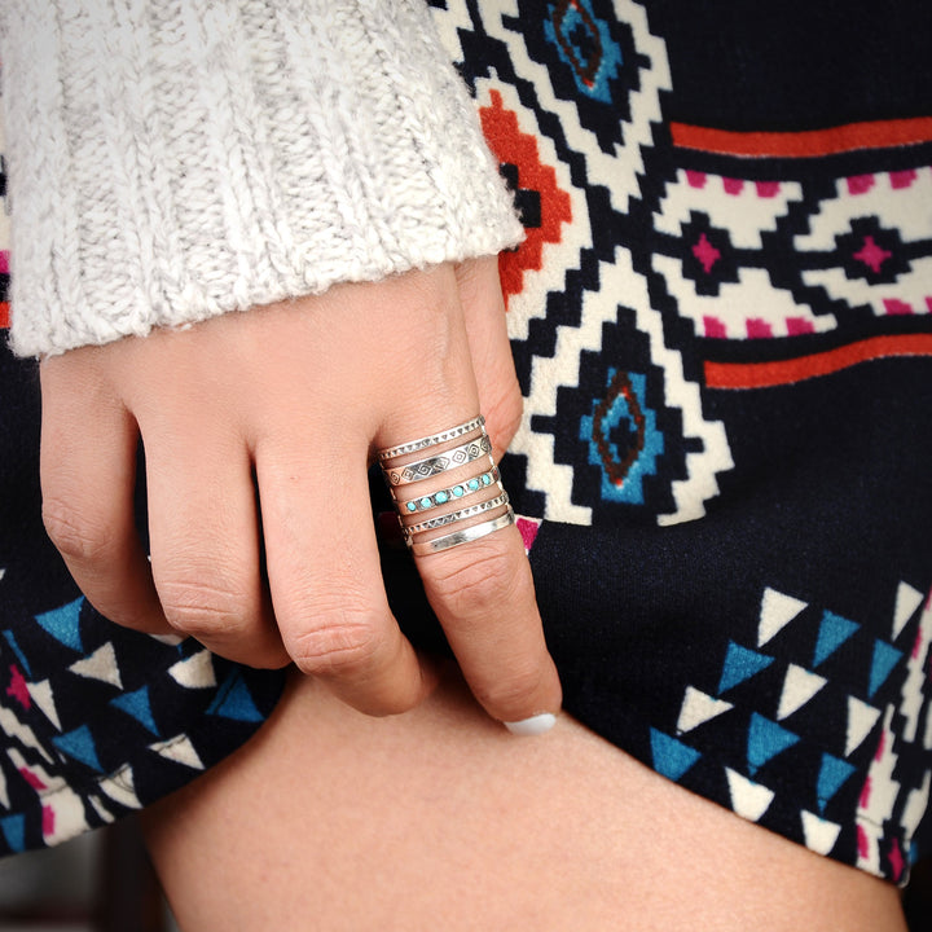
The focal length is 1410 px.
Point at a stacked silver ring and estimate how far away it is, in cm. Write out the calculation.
Position in the image: (443, 493)
Edge pixels: (436, 434), (457, 545)
Apparent size = √((457 - 436)² + (545 - 434)²) = 113 px
True size ≈ 2.0 cm
Distance = focal length · true size / apparent size = 1410 · 2.0 / 113 = 25.0 cm
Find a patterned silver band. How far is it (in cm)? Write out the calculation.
Position in the image: (439, 462)
Edge pixels: (387, 480), (491, 443)
Apparent size = √((491 - 387)² + (480 - 443)²) = 110 px
True size ≈ 1.9 cm
Distance = focal length · true size / apparent size = 1410 · 1.9 / 110 = 24.4 cm
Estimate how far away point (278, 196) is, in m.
0.237
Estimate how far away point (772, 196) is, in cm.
34.2
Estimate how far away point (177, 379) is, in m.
0.238
